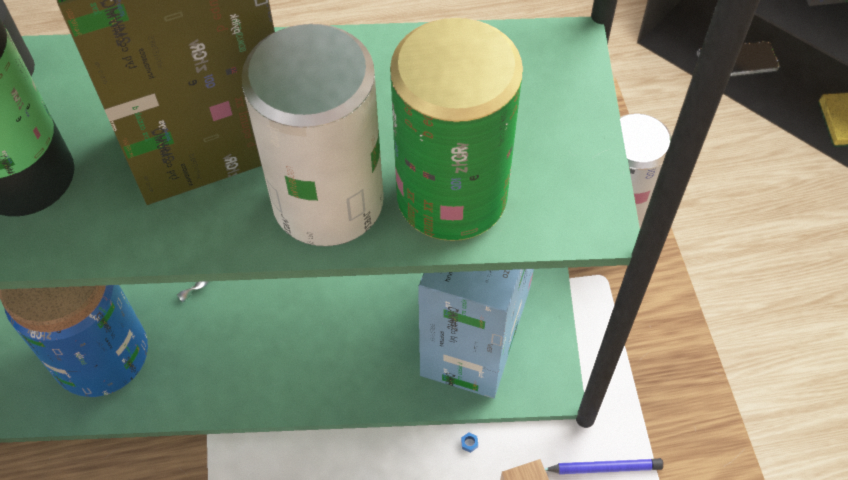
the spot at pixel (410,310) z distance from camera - 84.8 centimetres
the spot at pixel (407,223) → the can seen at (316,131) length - 12.2 centimetres
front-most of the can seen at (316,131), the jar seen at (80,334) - the can
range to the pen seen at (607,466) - 77.9 centimetres
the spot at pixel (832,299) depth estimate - 175.8 centimetres
